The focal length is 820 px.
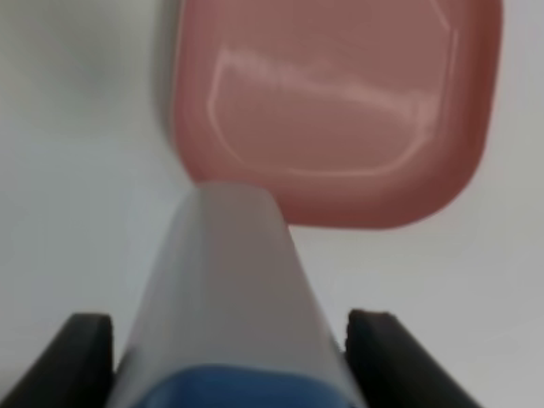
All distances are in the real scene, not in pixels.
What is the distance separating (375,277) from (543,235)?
3.05 inches

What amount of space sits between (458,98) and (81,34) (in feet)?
0.535

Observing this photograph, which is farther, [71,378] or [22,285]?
[22,285]

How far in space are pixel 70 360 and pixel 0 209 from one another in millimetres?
260

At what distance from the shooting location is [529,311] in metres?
0.385

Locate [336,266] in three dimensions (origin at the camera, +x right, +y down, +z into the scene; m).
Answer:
(0.028, 0.028, 0.369)

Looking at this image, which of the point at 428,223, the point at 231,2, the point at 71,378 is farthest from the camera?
the point at 428,223

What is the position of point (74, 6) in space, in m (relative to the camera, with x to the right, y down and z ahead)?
(-0.083, -0.083, 0.337)

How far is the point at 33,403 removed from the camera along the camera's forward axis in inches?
3.57

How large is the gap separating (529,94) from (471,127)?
35 millimetres

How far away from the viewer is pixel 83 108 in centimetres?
34.3

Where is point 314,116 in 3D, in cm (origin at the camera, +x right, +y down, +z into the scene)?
(1.8, -3.8, 35.4)

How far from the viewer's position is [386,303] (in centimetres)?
37.4

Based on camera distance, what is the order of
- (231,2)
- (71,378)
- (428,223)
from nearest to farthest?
(71,378), (231,2), (428,223)

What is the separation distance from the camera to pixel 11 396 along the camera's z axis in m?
0.092

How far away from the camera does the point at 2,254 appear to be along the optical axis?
34.5cm

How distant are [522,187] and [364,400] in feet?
0.955

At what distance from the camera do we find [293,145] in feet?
1.162

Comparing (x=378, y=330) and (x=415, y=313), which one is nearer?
(x=378, y=330)

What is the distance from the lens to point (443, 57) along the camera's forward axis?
35.9 cm

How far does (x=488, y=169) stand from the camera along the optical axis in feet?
1.227

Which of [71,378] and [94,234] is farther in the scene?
[94,234]

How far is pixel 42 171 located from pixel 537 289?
226mm
